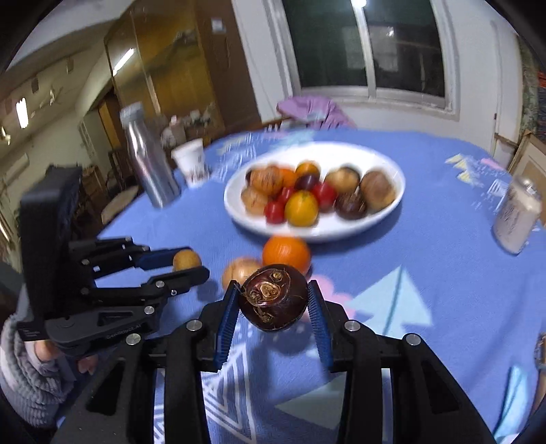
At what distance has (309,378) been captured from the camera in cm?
13.2

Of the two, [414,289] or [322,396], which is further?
[414,289]

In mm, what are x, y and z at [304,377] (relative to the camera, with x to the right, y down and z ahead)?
(23, 111, 133)

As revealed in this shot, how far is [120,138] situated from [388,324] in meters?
4.417

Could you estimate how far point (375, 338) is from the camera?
0.068 metres

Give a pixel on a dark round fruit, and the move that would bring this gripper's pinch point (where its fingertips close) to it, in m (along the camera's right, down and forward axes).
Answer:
(273, 297), offset (-0.002, -0.002, -0.020)

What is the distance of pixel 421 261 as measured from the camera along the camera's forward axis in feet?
0.603

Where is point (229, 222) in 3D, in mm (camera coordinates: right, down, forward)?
(-64, -15, 298)

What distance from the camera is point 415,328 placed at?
13.6cm

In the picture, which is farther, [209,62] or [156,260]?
[209,62]

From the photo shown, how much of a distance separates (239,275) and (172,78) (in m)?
1.566

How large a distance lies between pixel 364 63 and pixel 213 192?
4.391 ft

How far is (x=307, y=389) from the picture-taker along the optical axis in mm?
125

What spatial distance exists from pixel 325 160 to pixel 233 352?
0.335 metres

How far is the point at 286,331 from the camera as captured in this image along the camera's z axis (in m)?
0.167

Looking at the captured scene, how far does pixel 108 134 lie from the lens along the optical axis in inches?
111.88

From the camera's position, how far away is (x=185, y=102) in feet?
3.991

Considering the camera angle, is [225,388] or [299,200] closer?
[225,388]
